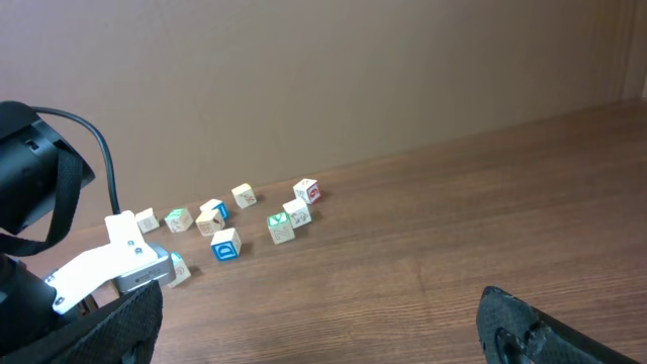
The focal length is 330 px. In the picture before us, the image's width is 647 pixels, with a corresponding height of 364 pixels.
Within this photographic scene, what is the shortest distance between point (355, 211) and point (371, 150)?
18.2 centimetres

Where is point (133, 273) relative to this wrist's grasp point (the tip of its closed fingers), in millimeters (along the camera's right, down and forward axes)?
(-137, 33, 146)

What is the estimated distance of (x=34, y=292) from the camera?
0.693 ft

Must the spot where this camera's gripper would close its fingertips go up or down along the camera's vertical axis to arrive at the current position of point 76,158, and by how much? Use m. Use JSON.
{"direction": "up", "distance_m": 0.050}

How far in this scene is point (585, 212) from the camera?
357 mm

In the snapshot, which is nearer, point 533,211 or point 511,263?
point 511,263

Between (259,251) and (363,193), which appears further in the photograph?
(363,193)

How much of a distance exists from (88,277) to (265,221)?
29.8 centimetres

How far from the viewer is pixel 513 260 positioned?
32.5cm

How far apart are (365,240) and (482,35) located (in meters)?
0.396

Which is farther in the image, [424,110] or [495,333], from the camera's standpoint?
[424,110]

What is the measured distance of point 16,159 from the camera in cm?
19.4

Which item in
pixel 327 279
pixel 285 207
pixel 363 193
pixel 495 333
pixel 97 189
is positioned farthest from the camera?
pixel 97 189

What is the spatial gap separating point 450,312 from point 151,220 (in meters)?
0.523

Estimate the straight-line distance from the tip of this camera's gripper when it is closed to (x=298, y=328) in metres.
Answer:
0.250

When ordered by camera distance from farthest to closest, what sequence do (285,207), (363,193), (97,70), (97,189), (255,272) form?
(97,189) → (97,70) → (363,193) → (285,207) → (255,272)

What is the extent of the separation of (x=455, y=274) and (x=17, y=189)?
35.5 centimetres

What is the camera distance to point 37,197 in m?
0.203

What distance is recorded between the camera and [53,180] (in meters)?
0.207

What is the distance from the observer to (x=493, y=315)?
86 mm

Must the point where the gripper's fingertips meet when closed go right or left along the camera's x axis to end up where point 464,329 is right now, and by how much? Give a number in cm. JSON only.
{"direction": "right", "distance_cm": 12.2}

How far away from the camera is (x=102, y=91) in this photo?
22.50 inches

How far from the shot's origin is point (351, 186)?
55.2cm

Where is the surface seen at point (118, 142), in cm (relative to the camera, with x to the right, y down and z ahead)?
(-38.0, -7.4, 61.4)

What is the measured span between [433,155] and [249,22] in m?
0.381

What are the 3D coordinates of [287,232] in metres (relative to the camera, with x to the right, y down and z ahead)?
(-0.045, 0.070, 0.455)

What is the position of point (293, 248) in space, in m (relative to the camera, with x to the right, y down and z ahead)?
(-0.035, 0.090, 0.439)
